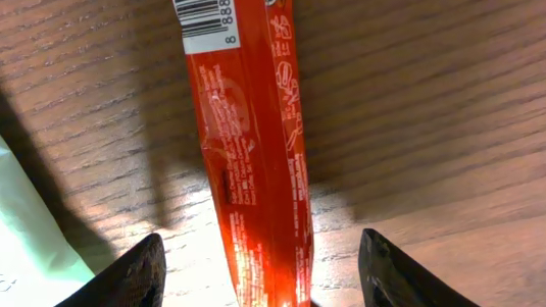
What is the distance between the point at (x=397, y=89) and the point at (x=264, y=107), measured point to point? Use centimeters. I get 4.1 cm.
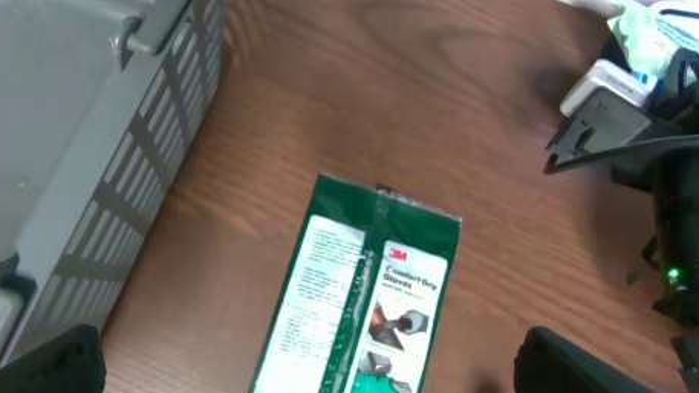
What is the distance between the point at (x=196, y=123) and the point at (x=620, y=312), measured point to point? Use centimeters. I get 41.6 cm.
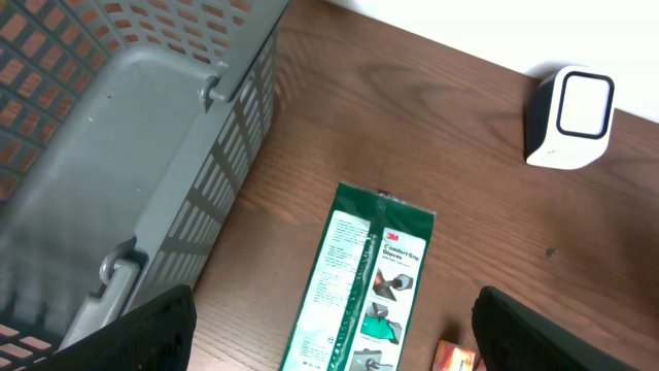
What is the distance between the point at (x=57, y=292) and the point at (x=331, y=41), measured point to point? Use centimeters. I get 48.5 cm.
